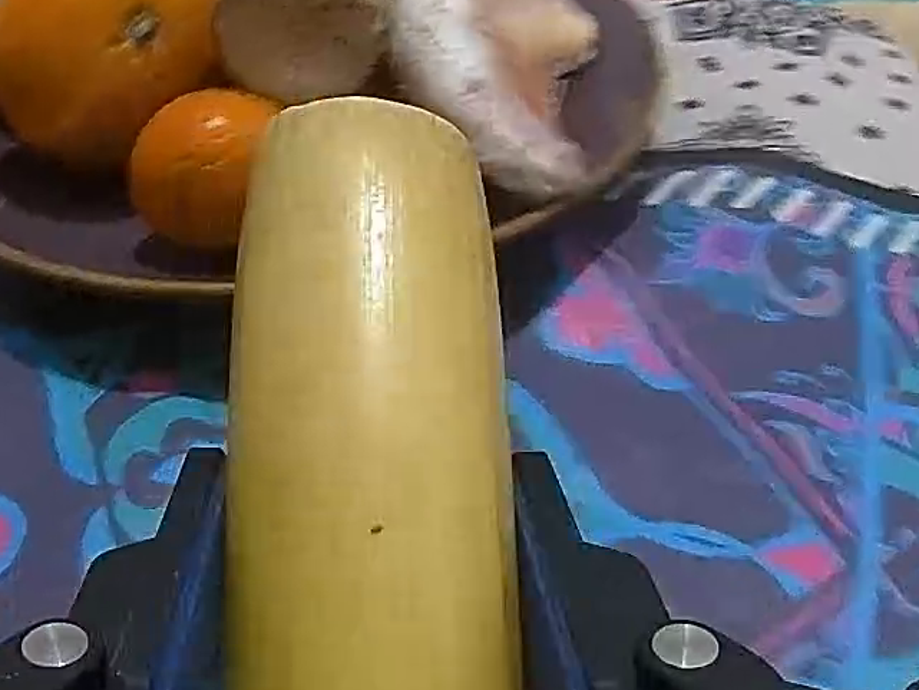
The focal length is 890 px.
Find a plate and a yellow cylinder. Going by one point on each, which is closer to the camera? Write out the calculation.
Plate: at (69, 228), depth ≈ 19.2 cm
Yellow cylinder: at (372, 584), depth ≈ 9.0 cm
Depths: 9.0 < 19.2
Answer: yellow cylinder
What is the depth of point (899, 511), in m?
0.129
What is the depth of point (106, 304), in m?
0.185
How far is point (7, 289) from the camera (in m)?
0.193
